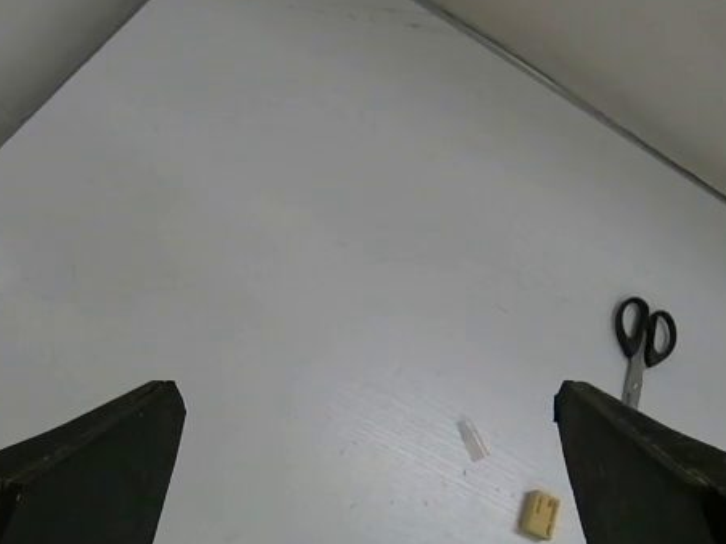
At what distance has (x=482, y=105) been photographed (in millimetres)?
637

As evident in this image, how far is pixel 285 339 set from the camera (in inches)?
18.69

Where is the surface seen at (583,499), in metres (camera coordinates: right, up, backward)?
(0.047, -0.048, -0.126)

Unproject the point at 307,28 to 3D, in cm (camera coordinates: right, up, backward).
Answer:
(-5.1, 22.8, -61.2)

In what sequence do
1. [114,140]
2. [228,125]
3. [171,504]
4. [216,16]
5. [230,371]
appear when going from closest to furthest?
[171,504]
[230,371]
[114,140]
[228,125]
[216,16]

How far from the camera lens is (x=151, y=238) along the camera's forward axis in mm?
480

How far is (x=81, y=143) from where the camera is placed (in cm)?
49.6

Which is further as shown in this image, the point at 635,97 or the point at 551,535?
the point at 635,97

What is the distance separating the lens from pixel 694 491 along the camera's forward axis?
79 mm

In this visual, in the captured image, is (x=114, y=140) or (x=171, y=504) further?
(x=114, y=140)

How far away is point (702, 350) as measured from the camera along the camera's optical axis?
586 millimetres

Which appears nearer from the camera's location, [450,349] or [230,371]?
[230,371]

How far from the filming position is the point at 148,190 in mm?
496

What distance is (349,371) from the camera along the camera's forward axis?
47.8cm

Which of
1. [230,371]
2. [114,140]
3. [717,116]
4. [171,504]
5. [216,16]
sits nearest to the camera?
[171,504]

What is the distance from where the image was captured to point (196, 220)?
49.6 cm

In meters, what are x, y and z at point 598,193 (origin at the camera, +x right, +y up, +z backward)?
(0.238, 0.079, -0.632)

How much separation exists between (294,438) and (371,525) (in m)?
0.08

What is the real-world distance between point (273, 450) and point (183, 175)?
0.745ft

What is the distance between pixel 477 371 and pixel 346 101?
27.2 centimetres

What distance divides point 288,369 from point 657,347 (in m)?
0.35

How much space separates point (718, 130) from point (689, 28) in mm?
122

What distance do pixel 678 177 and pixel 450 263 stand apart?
31.5 cm
